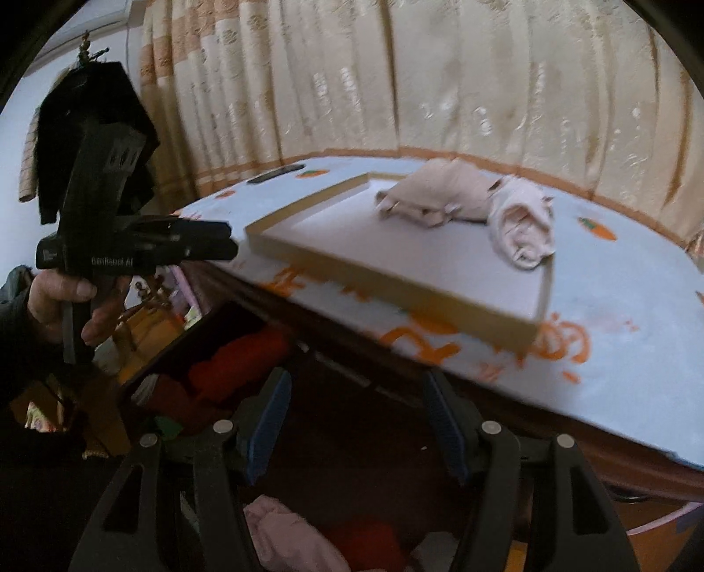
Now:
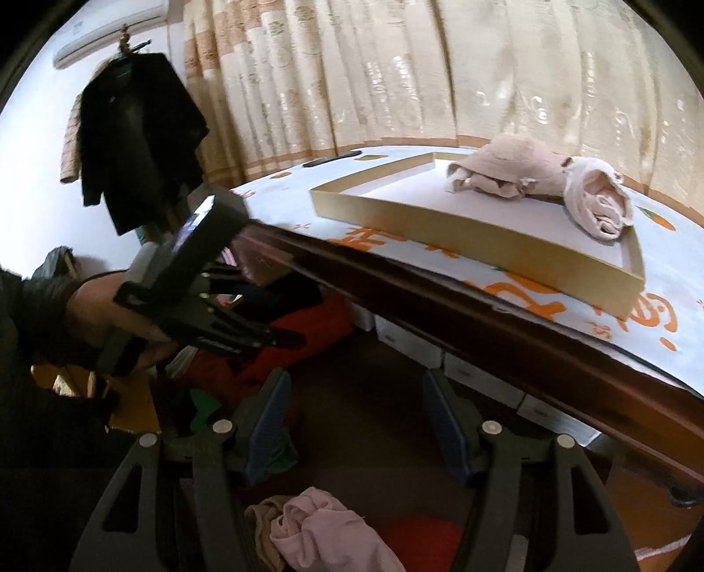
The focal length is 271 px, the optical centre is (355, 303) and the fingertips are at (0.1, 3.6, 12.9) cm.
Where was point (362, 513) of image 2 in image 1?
[304, 515]
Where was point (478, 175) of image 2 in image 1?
[403, 204]
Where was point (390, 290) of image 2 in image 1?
[310, 329]
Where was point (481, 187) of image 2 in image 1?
[406, 214]
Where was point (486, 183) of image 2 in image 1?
[411, 211]
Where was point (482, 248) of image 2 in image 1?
[390, 293]
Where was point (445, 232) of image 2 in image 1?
[357, 278]
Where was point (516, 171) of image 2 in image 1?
[441, 199]
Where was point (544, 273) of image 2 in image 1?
[443, 317]
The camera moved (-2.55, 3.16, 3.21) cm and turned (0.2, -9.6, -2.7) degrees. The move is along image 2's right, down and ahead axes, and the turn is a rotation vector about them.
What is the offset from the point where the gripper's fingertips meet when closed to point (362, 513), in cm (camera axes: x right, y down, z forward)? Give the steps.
Match in image 1: (304, 515)
Lens distortion: too large to triangulate
Estimated depth ≈ 17.8 cm
Right of the camera ≈ 0.6 cm
Down from the camera ≈ 17.8 cm
Offset = (right, down, depth) - fingertips = (0.6, 17.8, 17.8) - (0.1, 3.6, 12.9) = (0.5, 14.2, 4.9) cm
Would closing now pinch that exact spot? no
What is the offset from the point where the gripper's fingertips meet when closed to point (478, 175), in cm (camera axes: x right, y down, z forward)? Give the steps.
Match in image 1: (403, 204)
Lens distortion: too large to triangulate
Estimated depth ≈ 25.8 cm
Right of the camera ≈ 13.8 cm
Down from the camera ≈ -14.4 cm
Offset = (right, down, depth) - fingertips = (13.8, -14.4, 25.8) - (0.1, 3.6, 12.9) = (13.7, -18.0, 12.9) cm
Would closing now pinch that exact spot? no
